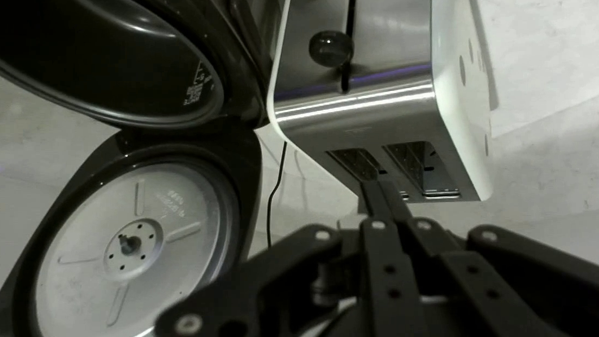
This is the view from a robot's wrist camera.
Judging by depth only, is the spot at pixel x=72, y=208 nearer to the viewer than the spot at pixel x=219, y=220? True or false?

False.

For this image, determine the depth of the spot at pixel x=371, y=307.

0.085 m.

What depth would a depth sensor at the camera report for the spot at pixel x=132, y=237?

0.371 m.

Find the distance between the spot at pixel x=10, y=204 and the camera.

0.717 m.

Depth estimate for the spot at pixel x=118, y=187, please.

0.409 m.

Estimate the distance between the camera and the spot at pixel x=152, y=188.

0.393 m.

